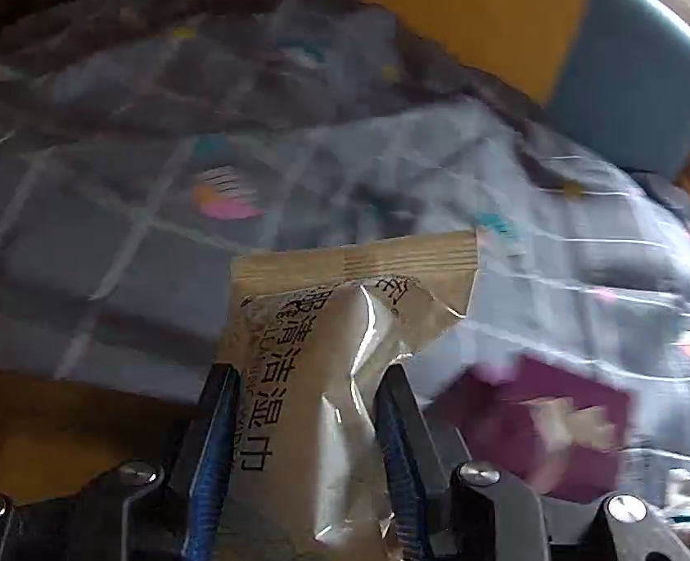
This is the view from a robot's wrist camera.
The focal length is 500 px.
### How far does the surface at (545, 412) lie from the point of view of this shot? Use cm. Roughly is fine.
Looks like 22 centimetres.

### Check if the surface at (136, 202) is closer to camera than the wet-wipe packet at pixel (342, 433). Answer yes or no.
no

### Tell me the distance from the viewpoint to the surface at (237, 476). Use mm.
99 millimetres or so.

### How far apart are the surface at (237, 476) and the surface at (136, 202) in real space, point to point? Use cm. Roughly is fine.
About 35 centimetres apart.

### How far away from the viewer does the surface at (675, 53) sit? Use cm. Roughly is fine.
I'd estimate 77 centimetres.

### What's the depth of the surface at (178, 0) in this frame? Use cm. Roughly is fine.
It's about 70 centimetres away.

